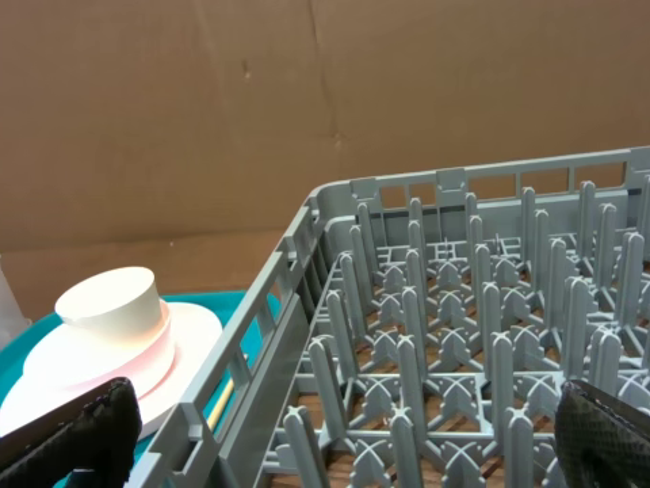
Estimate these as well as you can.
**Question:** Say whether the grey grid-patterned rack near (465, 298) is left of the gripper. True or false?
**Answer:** False.

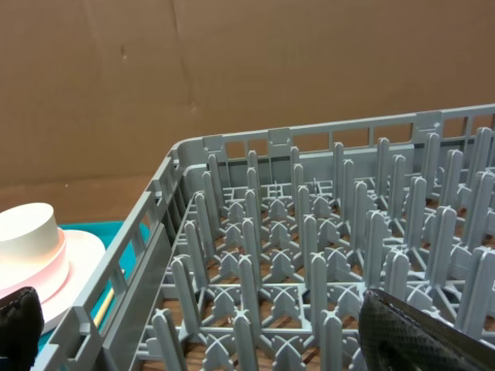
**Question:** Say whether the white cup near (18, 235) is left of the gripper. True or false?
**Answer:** True.

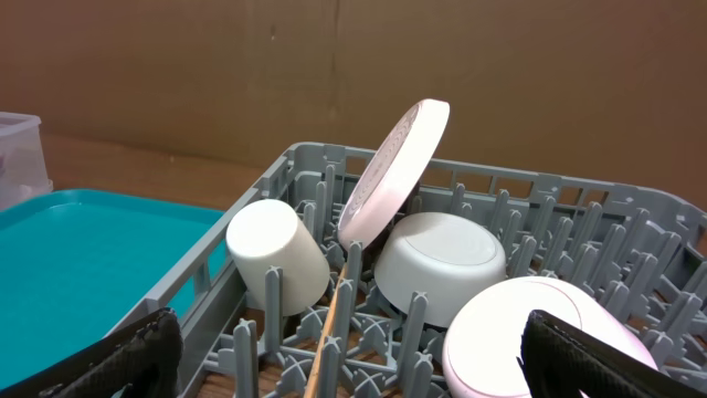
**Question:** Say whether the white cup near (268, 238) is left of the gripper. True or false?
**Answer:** True.

